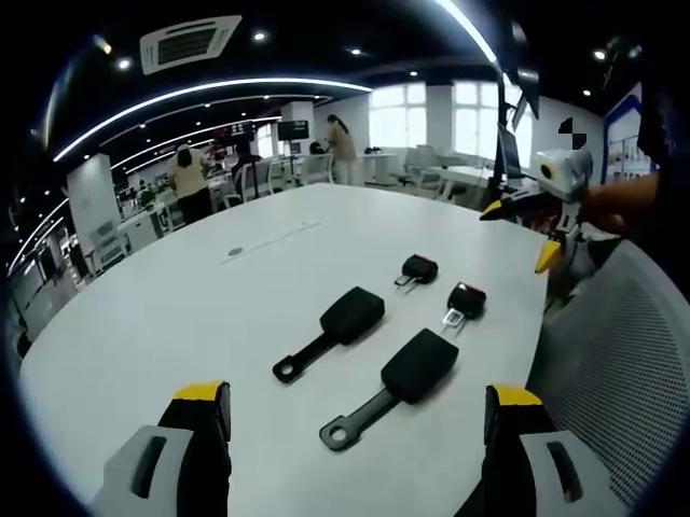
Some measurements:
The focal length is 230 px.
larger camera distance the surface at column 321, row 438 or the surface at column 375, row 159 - The surface at column 375, row 159
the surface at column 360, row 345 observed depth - 26cm
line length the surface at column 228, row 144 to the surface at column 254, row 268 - 622cm
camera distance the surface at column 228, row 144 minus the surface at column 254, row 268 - 417cm
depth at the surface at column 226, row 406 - 8cm
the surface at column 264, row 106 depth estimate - 475cm
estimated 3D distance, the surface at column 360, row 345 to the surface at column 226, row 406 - 19cm
